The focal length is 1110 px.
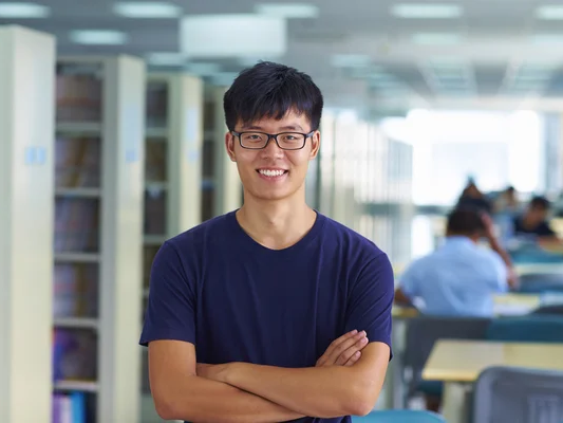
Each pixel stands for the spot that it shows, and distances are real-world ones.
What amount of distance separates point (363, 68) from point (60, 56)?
1072 cm

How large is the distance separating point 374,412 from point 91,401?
12.6 feet

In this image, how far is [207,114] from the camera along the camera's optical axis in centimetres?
875

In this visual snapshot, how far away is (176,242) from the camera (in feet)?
6.74

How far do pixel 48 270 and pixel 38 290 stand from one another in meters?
0.13

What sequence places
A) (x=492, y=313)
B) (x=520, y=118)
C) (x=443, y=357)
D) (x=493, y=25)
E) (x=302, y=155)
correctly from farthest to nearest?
(x=520, y=118) → (x=493, y=25) → (x=492, y=313) → (x=443, y=357) → (x=302, y=155)

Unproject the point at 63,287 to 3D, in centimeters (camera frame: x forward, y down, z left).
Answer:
(630, 43, 123)

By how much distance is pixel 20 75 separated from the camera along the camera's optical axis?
481 centimetres

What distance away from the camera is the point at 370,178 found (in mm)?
11241

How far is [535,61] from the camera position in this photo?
15925 millimetres

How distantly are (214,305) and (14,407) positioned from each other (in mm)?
3178

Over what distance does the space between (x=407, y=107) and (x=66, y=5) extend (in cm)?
457

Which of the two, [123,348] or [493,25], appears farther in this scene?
[493,25]

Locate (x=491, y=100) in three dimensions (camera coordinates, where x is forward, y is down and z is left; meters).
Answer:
(24.00, -2.38, -4.53)

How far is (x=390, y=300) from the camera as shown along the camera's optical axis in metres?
2.07

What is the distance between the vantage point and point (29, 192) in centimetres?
495

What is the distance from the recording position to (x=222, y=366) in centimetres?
199

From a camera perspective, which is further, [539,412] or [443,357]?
[443,357]

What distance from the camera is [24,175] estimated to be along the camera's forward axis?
193 inches

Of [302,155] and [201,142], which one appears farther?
[201,142]

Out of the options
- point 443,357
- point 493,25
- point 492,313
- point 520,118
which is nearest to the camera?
point 443,357

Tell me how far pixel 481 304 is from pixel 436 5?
19.9 ft

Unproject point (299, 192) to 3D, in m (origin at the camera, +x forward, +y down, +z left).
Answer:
(2.04, -0.03, -0.03)
